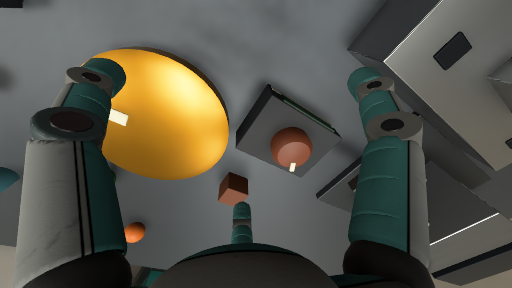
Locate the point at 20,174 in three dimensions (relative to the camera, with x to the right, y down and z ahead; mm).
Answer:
(-489, 63, 376)

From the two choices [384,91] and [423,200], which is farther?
[384,91]

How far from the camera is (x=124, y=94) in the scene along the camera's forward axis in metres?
0.26

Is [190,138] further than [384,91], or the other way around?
[190,138]

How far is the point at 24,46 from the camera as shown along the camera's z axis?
0.25 metres

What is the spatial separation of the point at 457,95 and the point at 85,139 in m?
0.38

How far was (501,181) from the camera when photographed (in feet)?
1.66

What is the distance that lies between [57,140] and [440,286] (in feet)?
13.33

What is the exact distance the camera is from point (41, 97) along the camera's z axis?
0.951 feet

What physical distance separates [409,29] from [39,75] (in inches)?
19.52

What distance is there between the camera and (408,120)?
8.2cm

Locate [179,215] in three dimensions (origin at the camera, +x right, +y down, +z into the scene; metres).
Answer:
(-0.209, 0.195, 0.494)

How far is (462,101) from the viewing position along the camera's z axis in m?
0.24

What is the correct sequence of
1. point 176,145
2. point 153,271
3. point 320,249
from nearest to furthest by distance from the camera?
point 176,145 < point 320,249 < point 153,271

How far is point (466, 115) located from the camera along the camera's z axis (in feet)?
0.85

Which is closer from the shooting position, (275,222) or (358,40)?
(358,40)

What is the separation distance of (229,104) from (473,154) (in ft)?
1.52

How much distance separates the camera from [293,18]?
25.2 centimetres

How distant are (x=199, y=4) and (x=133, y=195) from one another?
1.400 feet

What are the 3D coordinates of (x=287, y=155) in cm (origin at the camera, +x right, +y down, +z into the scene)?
(4.8, 1.8, 27.8)

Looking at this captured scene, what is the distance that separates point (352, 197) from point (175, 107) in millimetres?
465

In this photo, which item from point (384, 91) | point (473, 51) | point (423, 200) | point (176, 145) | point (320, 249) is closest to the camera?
point (423, 200)

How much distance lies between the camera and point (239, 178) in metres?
0.41
